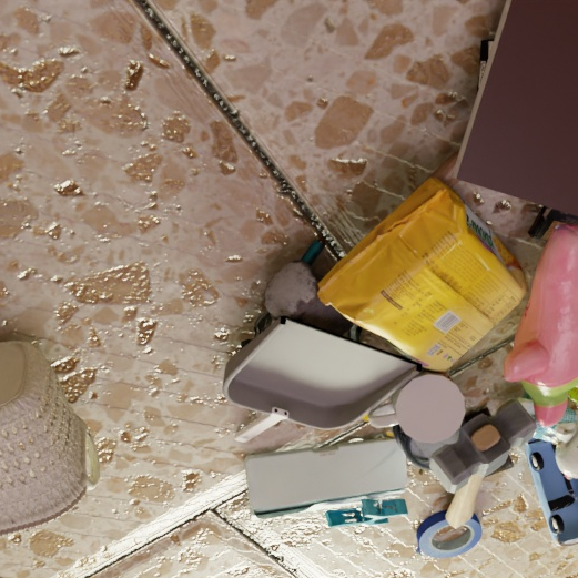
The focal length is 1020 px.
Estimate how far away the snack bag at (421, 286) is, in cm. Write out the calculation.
Endpoints: (353, 324), (472, 210)
True span ≈ 16.3 cm
Span in pixels = √((472 − 353)² + (324 − 210)²) = 165 px
Depth = focal length × true span ÷ span in pixels = 1020 × 16.3 ÷ 165 = 100.8 cm
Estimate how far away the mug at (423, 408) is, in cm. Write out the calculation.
Endpoints: (370, 413), (465, 413)
True span ≈ 10.5 cm
Span in pixels = 465 − 370 = 95 px
Depth = focal length × true span ÷ span in pixels = 1020 × 10.5 ÷ 95 = 112.7 cm
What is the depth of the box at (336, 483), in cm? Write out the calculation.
Endpoints: (246, 487), (407, 466)
True span ≈ 20.2 cm
Span in pixels = √((407 − 246)² + (487 − 466)²) = 162 px
Depth = focal length × true span ÷ span in pixels = 1020 × 20.2 ÷ 162 = 127.2 cm
